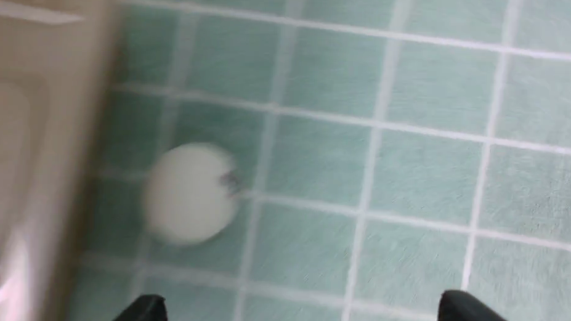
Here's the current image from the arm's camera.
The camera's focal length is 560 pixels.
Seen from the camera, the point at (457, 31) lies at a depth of 25.3 cm.
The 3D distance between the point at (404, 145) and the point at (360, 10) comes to 6.5 cm.
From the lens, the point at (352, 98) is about 25.4 cm away.
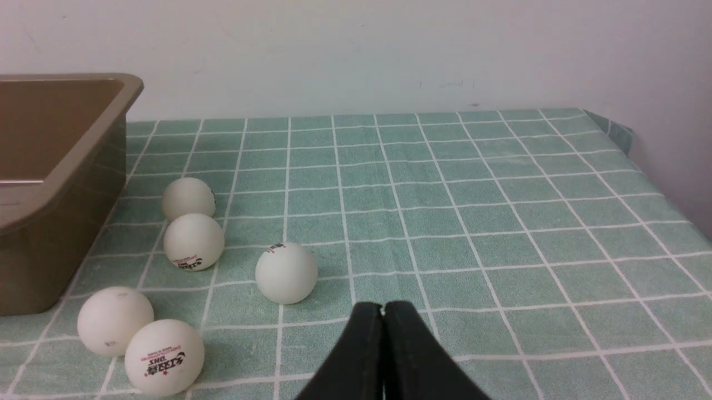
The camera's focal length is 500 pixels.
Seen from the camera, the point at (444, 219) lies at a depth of 42.0 cm.
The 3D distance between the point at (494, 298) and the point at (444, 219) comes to 9.4 cm.
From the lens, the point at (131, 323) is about 28.9 cm away.
